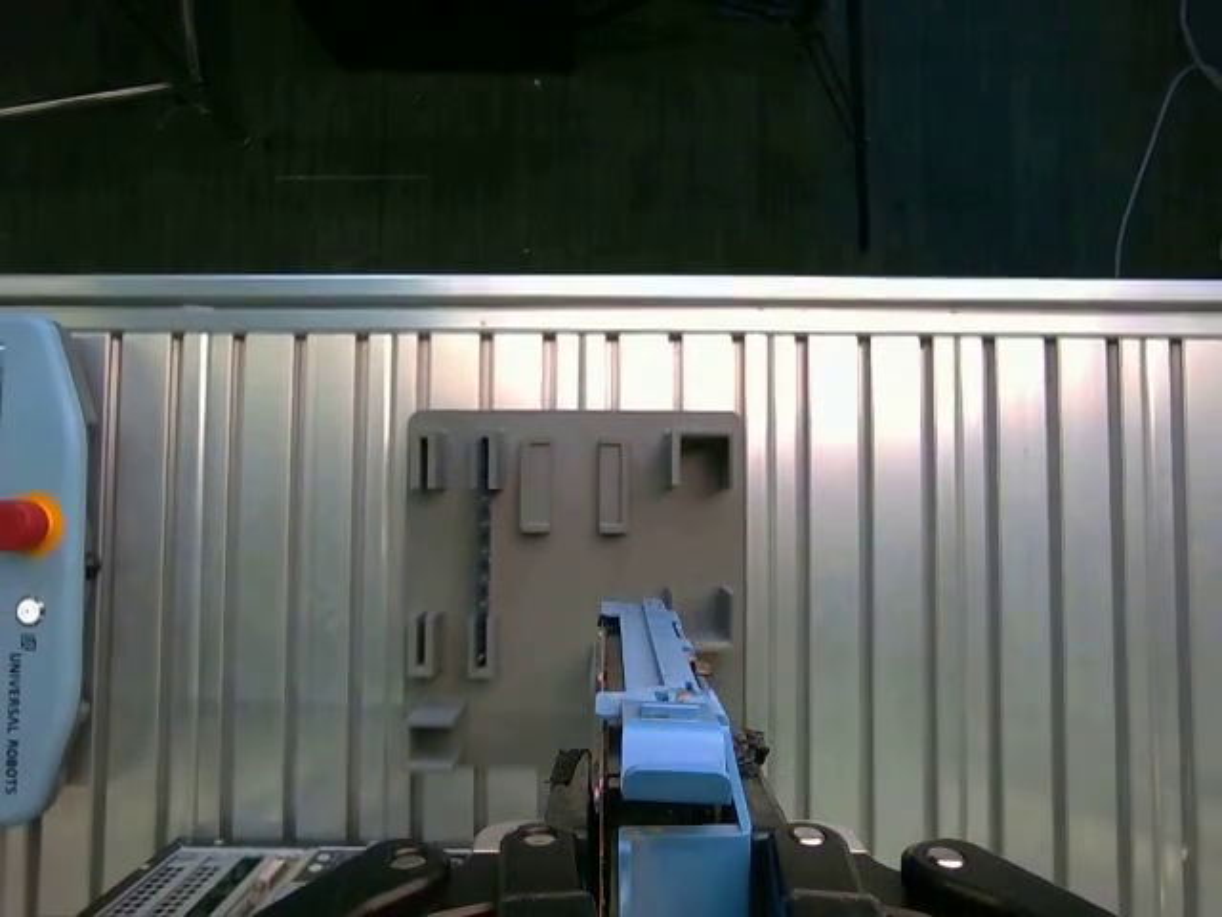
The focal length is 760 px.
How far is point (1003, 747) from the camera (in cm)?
46.6
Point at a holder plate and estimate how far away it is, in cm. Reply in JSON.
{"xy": [573, 574], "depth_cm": 45.8}
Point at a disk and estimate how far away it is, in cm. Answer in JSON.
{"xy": [661, 717], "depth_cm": 14.5}
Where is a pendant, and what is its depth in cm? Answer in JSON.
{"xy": [29, 593], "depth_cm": 42.6}
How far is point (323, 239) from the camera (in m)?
1.290
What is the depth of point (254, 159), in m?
1.294
